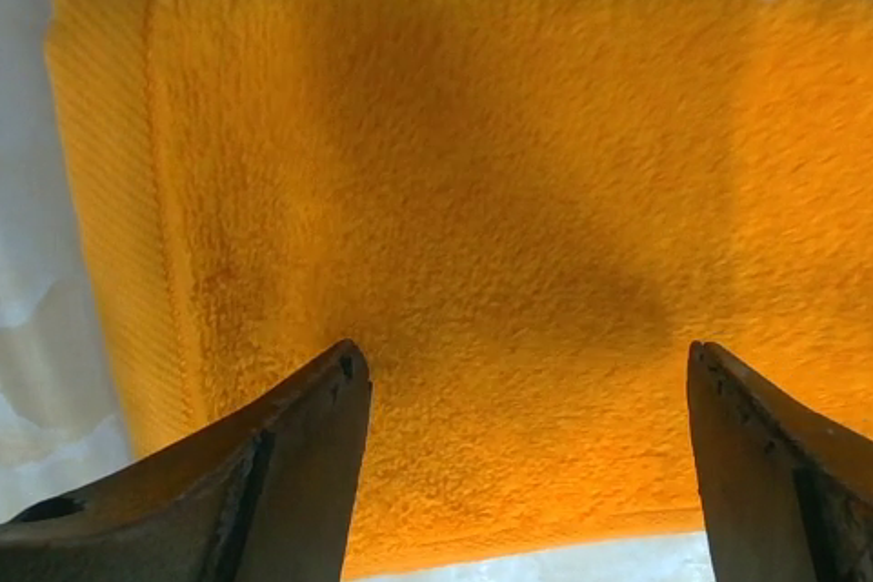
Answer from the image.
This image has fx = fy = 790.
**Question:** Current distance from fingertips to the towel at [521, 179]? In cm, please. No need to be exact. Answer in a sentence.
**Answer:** The towel at [521, 179] is 3 cm away.

